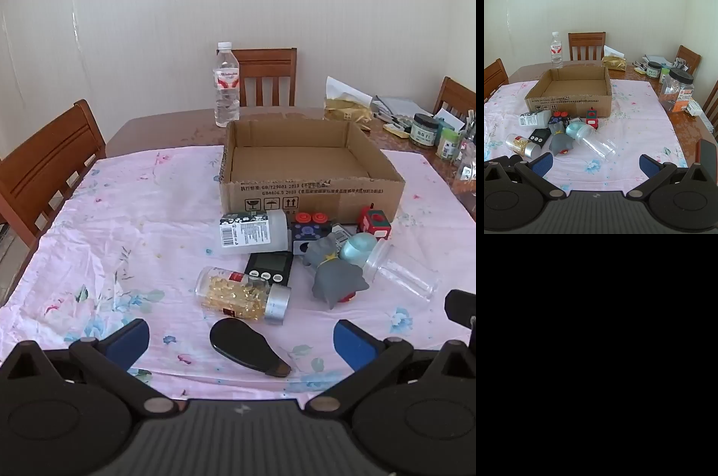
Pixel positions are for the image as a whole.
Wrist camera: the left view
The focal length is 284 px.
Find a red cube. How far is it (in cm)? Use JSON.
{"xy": [374, 223], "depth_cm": 31.6}
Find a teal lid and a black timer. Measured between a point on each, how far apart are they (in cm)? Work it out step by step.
Teal lid: at (358, 249), depth ≈ 29.1 cm
Black timer: at (270, 267), depth ≈ 32.8 cm
Gap across the image ≈ 9.6 cm
Depth gap = 32.8 - 29.1 = 3.7 cm
Straight-line distance = sqrt(gap across the image^2 + depth gap^2) = sqrt(9.6^2 + 3.7^2) = 10.3 cm
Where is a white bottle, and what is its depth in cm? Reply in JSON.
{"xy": [253, 231], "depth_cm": 30.9}
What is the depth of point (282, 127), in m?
0.508
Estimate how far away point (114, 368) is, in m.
0.074
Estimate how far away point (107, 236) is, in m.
0.382
